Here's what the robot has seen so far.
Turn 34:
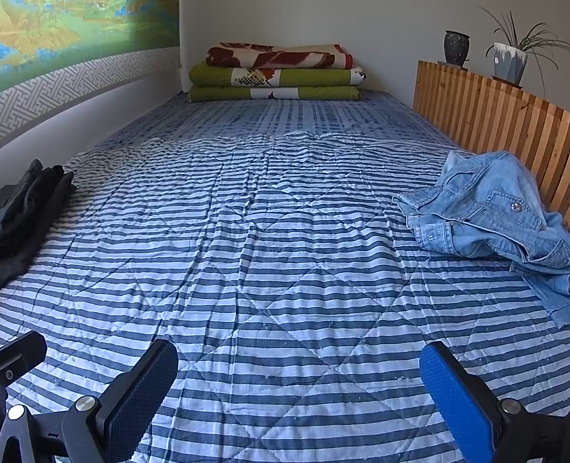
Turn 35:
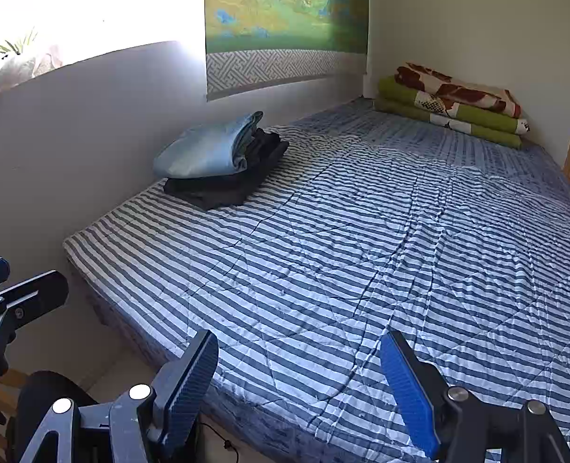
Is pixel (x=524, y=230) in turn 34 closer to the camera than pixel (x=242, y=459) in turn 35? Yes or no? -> Yes
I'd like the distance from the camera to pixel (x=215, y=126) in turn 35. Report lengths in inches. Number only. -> 30.4
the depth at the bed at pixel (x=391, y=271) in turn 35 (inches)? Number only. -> 18.1
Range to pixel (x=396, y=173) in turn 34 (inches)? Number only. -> 23.9
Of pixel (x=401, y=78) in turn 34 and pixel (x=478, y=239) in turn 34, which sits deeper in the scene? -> pixel (x=401, y=78) in turn 34
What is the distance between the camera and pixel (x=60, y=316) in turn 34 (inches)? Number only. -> 12.2
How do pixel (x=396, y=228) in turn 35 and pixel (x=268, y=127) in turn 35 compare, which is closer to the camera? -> pixel (x=396, y=228) in turn 35
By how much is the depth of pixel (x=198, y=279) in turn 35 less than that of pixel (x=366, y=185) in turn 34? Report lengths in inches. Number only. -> 3.4
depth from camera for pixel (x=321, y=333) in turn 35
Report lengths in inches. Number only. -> 14.6
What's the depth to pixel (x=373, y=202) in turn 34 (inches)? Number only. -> 19.9
